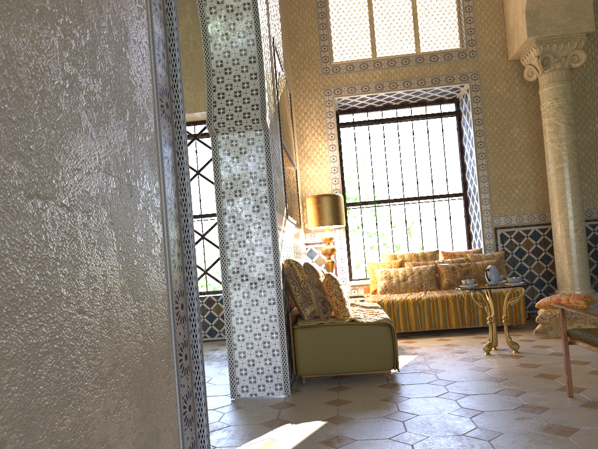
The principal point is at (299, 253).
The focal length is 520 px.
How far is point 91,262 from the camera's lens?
160 centimetres

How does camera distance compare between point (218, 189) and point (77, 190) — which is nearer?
point (77, 190)

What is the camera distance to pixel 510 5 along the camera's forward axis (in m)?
10.3

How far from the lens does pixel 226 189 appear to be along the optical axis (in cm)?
607

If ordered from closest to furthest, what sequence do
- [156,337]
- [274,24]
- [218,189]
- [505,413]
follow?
[156,337], [505,413], [218,189], [274,24]

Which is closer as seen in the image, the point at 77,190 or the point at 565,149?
the point at 77,190

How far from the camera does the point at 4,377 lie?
1153 mm

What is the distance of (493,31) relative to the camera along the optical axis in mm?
10733

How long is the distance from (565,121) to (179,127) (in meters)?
9.23

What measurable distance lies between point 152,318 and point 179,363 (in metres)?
0.36

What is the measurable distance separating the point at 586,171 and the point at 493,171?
1831 mm

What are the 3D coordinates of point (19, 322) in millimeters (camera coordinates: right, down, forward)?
(-659, 163, 1220)

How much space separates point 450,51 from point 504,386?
25.3 feet

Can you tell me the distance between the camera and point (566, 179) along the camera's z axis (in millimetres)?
9681

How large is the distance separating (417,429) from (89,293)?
11.9 ft

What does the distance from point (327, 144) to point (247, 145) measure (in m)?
5.19

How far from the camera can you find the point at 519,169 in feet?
34.9

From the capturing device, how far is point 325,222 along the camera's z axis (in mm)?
9828

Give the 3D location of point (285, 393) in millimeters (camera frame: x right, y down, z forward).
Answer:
(-151, 1614, 5955)

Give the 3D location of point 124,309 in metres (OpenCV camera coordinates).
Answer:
(-0.61, 0.20, 1.80)

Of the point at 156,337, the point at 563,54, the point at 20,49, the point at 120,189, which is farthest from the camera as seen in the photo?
the point at 563,54

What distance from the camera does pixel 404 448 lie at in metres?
4.07
